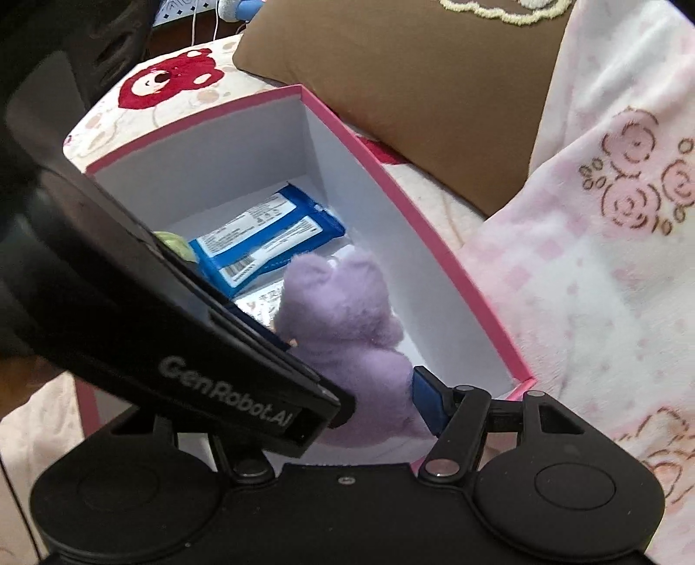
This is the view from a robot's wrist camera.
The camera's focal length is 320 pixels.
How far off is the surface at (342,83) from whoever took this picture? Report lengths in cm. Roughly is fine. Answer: 32cm
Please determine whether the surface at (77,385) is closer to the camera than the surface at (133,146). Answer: yep
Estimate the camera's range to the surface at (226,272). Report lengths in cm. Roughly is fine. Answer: 24cm
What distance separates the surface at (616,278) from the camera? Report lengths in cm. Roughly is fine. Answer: 13cm
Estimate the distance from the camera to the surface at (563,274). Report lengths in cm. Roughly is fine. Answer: 15cm
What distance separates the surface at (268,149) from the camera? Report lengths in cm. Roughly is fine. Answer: 28cm
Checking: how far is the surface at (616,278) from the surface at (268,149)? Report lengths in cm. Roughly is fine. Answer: 30cm
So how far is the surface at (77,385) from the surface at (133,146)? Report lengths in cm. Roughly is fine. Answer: 20cm
